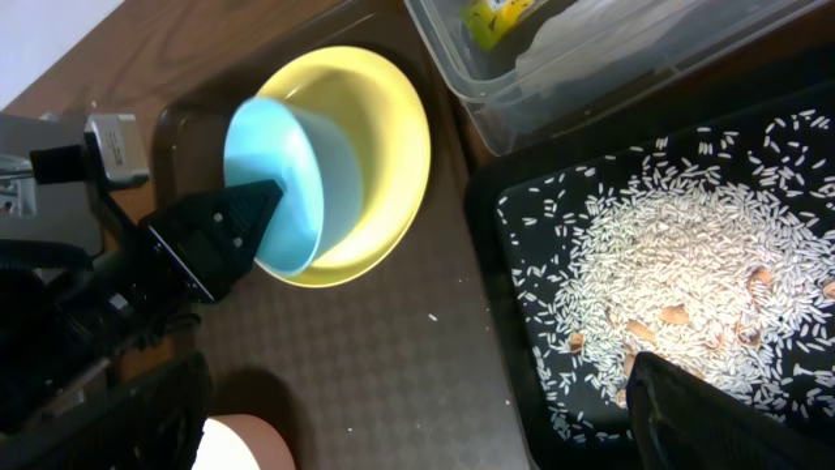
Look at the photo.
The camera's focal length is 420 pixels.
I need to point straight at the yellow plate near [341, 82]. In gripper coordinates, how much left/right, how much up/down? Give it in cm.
5.9 cm left / 4.1 cm up
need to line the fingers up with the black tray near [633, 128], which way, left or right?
right
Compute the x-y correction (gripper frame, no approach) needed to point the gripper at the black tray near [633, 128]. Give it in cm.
13.1 cm right / 2.3 cm up
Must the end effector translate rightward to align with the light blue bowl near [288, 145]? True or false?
false
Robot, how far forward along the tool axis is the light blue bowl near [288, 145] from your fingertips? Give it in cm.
23.5 cm
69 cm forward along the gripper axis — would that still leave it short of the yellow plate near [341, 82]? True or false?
false
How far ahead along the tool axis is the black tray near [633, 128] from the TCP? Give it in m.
0.186 m
